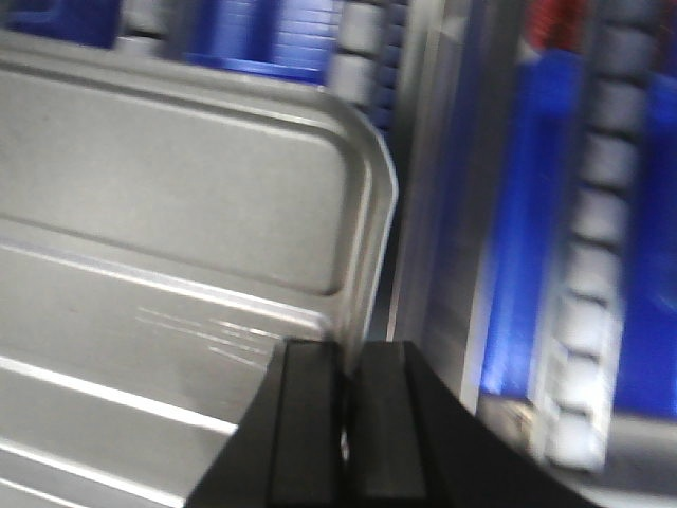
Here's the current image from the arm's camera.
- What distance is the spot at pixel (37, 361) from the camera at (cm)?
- roughly 14.1 cm
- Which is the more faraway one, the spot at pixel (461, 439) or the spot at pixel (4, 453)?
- the spot at pixel (4, 453)
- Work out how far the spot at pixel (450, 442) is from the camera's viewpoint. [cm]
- roughly 7.4 cm
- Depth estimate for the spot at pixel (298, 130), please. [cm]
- roughly 12.3 cm
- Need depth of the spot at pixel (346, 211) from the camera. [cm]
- roughly 12.7 cm
